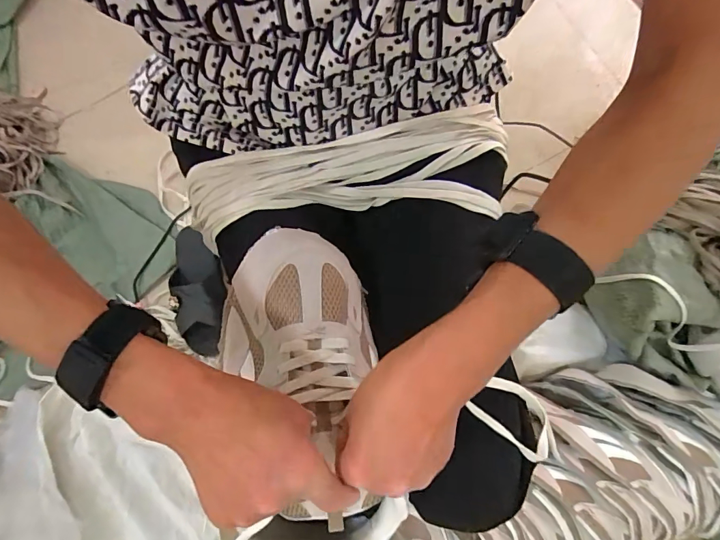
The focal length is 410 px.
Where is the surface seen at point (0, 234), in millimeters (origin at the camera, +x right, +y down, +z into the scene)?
(-186, -18, 202)

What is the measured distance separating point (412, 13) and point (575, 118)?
71.3 cm

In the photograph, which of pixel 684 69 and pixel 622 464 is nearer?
pixel 684 69

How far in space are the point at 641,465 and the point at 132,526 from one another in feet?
2.279

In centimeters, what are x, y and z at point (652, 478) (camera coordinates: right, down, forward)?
(34.7, 24.8, 50.7)

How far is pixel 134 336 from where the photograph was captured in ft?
0.713

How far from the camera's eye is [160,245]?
2.335 feet

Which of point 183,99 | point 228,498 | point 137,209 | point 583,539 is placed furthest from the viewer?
point 137,209

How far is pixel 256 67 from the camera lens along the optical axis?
29.0 cm

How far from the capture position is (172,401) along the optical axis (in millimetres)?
220

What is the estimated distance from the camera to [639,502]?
19.58 inches

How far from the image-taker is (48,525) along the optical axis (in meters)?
0.559

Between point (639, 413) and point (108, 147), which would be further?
point (108, 147)

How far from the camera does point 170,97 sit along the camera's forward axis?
0.347 metres

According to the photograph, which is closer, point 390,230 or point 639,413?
point 390,230

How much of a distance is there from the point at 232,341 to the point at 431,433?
191mm

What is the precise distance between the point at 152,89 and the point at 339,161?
171mm

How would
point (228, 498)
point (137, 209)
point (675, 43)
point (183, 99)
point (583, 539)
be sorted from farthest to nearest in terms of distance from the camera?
1. point (137, 209)
2. point (583, 539)
3. point (183, 99)
4. point (228, 498)
5. point (675, 43)

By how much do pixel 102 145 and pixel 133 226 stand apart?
194mm

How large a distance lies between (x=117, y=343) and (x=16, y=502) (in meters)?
0.587

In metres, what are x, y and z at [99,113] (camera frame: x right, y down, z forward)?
(-0.517, -0.309, 0.772)

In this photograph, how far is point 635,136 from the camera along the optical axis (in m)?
0.204

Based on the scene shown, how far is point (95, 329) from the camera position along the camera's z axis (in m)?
0.212
